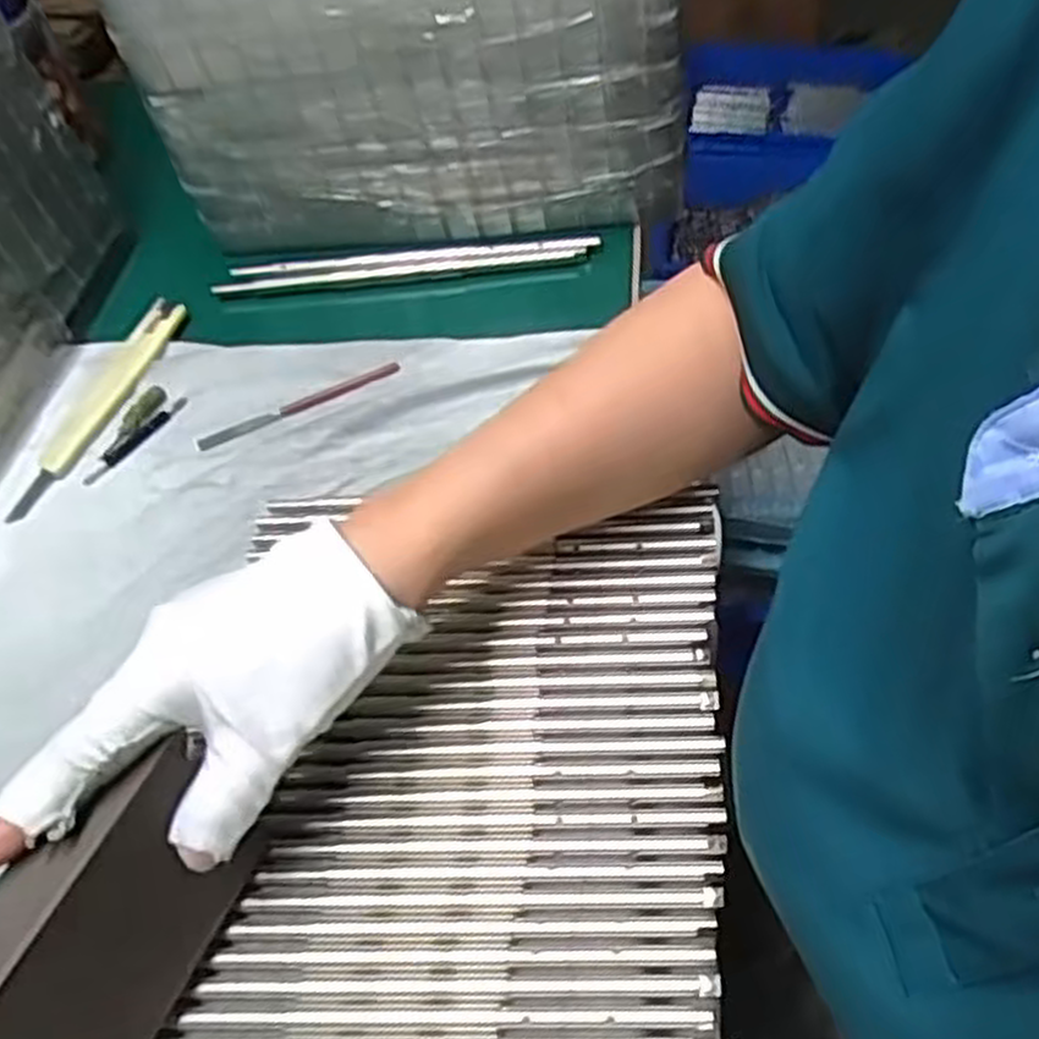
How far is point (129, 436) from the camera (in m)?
0.477
